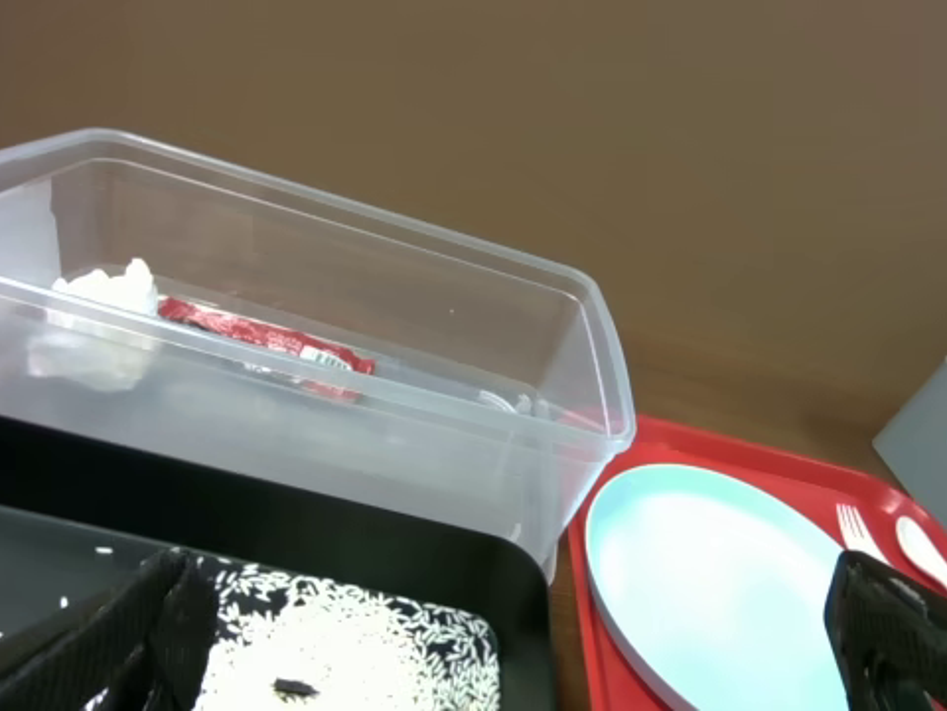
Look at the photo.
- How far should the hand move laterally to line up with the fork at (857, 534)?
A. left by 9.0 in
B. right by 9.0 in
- B.
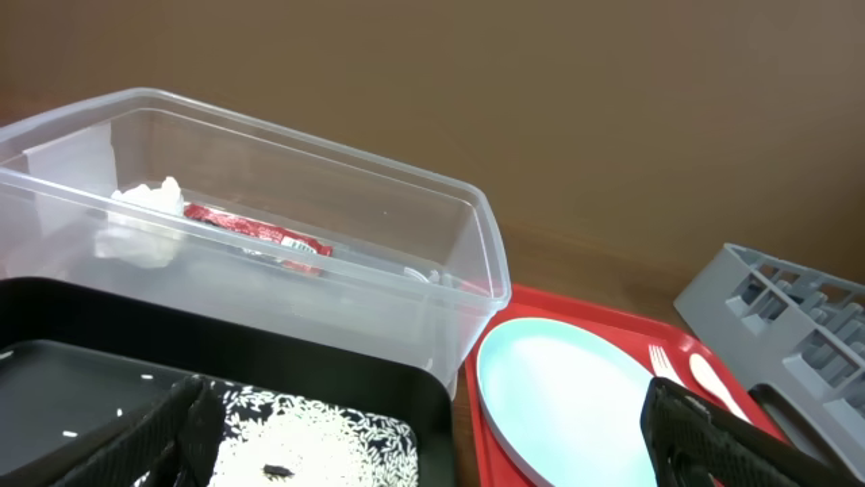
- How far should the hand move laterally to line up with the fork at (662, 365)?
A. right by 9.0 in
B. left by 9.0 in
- A.
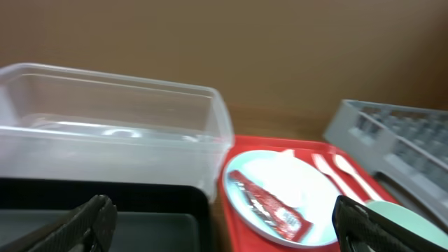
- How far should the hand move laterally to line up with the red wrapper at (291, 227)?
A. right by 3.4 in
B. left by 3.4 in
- A.
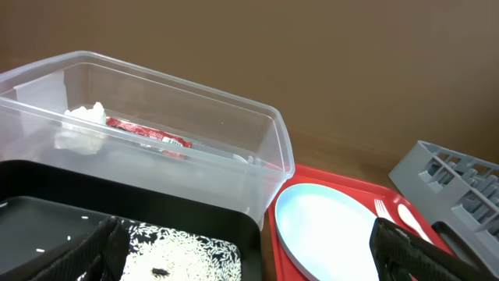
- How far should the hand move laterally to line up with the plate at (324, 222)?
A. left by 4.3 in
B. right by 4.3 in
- B.
